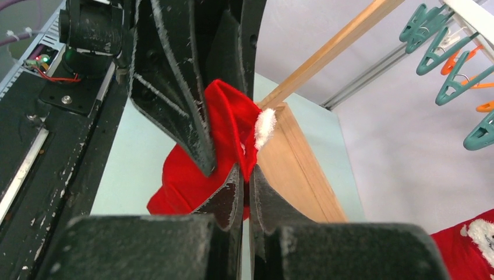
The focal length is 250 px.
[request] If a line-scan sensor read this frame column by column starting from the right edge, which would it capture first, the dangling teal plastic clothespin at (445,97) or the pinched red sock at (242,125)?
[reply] the dangling teal plastic clothespin
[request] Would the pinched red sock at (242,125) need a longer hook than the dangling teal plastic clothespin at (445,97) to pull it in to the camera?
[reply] no
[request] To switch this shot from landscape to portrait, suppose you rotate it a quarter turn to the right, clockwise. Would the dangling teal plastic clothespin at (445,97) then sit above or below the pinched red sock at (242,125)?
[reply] below
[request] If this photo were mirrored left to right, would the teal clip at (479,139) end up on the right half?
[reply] no
